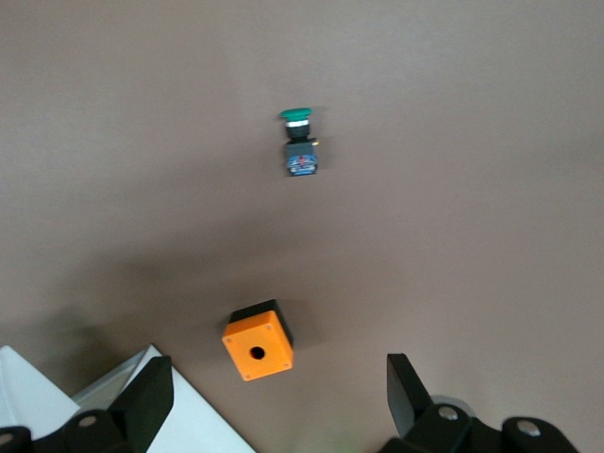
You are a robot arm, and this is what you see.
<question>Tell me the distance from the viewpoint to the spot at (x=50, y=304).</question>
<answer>21.7 in</answer>
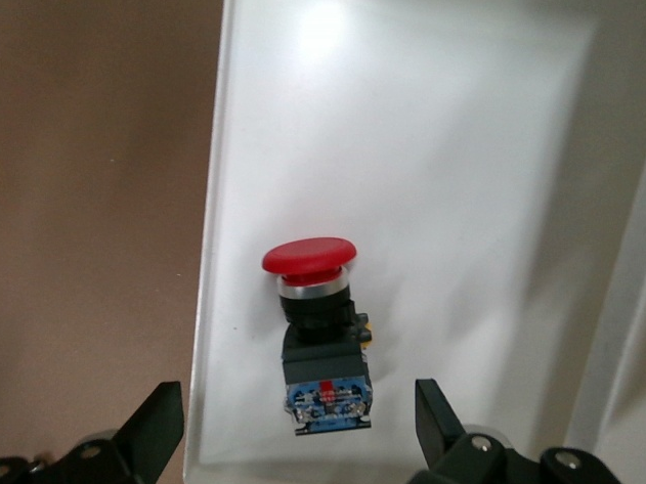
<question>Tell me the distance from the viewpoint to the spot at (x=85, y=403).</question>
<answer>15.0 in</answer>
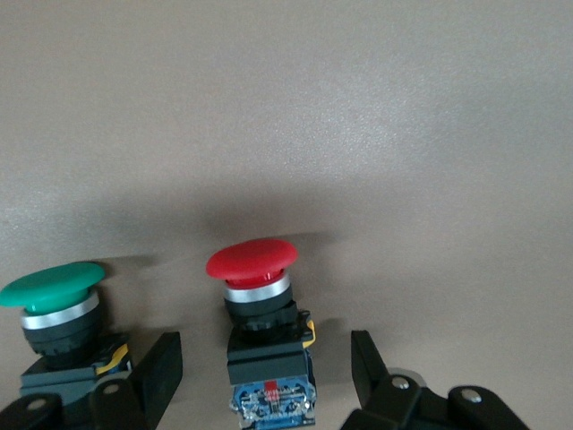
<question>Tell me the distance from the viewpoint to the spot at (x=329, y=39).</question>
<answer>6.1 in</answer>
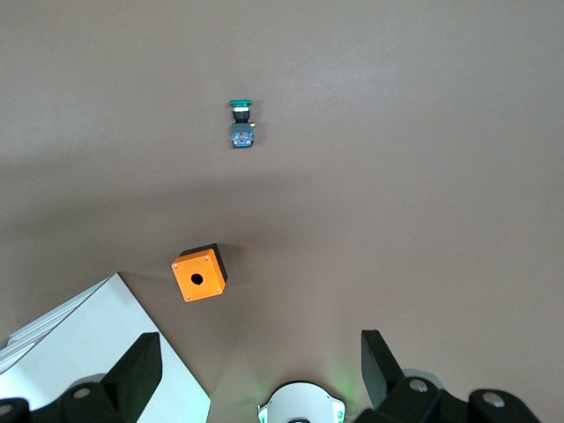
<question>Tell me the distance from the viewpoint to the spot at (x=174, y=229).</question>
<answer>25.6 in</answer>
